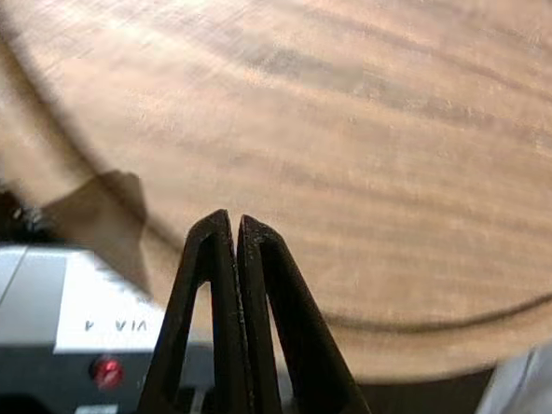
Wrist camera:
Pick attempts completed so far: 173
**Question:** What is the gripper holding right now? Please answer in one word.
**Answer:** Nothing

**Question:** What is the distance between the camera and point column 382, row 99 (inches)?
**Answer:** Around 7.9 in

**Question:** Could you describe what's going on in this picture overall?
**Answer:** A pair of black gripper fingers points toward a wood-grained surface with a curved edge. At the lower left is a grey and black device with a white label and a small red round part, and the surface looks otherwise bare.

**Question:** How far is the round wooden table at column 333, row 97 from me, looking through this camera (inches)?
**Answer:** Around 7.5 in

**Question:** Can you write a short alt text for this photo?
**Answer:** Black gripper fingers above a bare, wood-grained surface with a curved edge.

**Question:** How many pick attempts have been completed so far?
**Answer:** 173 pick attempts

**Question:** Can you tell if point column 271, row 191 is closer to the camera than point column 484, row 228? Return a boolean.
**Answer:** True

